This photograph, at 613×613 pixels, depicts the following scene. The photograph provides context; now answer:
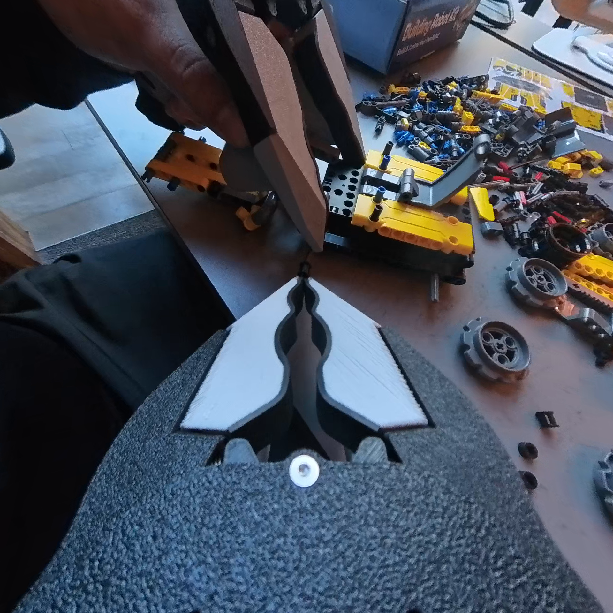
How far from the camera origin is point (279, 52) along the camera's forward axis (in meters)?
0.114

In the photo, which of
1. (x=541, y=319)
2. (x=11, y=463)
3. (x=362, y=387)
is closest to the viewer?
(x=362, y=387)

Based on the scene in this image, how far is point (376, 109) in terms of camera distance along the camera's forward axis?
0.262 metres

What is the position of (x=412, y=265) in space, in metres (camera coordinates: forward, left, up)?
(0.169, -0.070, 0.027)

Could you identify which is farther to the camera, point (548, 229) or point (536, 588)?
point (548, 229)

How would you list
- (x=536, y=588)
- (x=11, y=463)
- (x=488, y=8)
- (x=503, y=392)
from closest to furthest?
(x=536, y=588), (x=11, y=463), (x=503, y=392), (x=488, y=8)

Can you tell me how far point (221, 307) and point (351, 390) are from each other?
0.367 feet

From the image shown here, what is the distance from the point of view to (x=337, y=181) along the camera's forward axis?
6.82 inches

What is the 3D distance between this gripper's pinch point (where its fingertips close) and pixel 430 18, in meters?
0.354

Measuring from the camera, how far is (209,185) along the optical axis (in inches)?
6.72

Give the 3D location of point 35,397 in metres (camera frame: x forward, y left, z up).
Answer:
(0.144, 0.152, -0.051)

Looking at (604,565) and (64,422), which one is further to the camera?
(64,422)

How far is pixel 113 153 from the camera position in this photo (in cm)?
114.1

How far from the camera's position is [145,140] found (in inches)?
8.20

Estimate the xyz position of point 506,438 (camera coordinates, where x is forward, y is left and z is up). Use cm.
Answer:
(13.7, -10.7, -7.0)

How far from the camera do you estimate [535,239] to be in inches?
7.90

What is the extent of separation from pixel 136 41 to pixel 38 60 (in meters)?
0.081

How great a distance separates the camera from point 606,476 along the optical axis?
0.127 meters

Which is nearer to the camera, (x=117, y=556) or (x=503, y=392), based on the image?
(x=117, y=556)

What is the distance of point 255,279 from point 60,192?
4.391 ft

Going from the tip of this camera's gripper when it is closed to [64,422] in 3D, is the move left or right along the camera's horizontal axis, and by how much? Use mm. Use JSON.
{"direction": "left", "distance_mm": 140}

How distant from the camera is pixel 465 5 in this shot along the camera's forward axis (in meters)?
0.325

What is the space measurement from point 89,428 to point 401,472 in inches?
7.63

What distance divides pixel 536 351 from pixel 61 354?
0.323 meters

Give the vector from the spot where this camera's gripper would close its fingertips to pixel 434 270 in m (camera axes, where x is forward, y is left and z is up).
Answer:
(0.015, -0.084, 0.010)

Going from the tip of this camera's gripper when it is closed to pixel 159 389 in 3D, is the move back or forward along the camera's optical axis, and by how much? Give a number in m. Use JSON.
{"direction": "back", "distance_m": 0.080}

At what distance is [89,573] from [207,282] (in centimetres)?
14.1
